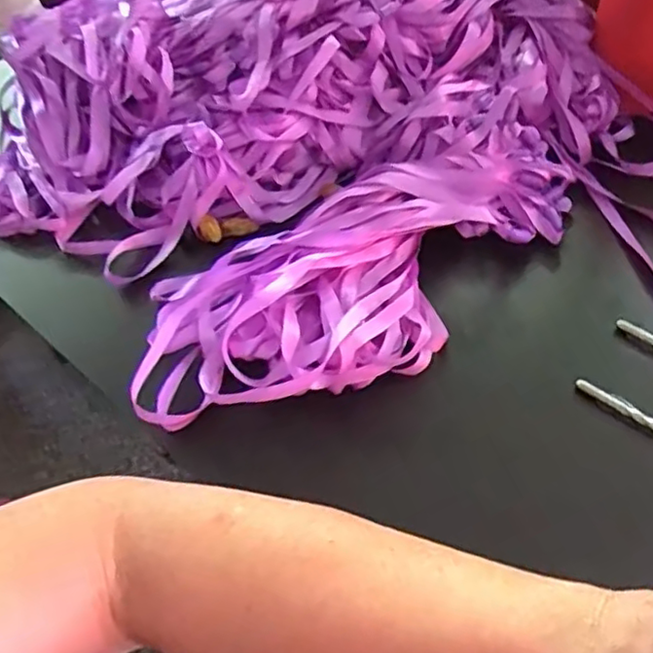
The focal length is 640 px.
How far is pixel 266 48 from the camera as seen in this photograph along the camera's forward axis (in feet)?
1.51

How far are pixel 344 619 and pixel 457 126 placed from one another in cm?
31.8

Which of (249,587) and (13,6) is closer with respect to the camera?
(249,587)

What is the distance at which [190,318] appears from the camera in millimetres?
404

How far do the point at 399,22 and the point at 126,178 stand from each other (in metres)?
0.23

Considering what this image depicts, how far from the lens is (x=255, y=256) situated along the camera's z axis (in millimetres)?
410

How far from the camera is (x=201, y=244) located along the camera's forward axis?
48.1cm

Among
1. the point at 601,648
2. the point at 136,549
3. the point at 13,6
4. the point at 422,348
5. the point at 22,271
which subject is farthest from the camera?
the point at 13,6

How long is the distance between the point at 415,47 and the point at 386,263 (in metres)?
0.17

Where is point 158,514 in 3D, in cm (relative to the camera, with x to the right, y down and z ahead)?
(-7.1, 8.0, 28.9)

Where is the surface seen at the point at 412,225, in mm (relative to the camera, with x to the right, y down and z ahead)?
(57, -67, 411)

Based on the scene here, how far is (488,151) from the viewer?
0.42m

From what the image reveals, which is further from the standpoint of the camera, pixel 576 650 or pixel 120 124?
pixel 120 124

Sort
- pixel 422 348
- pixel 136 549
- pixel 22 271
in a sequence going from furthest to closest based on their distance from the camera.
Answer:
pixel 22 271 > pixel 422 348 > pixel 136 549

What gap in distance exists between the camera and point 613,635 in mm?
226

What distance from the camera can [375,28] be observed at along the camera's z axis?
441mm

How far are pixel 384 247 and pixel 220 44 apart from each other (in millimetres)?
203

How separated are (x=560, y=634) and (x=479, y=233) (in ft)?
0.87

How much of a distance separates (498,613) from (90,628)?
166 mm

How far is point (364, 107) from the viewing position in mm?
463

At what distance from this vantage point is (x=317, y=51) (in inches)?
17.61

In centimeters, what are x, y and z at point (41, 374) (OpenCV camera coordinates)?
(-63.7, 10.3, 153.2)

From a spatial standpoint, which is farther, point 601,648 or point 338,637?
point 338,637
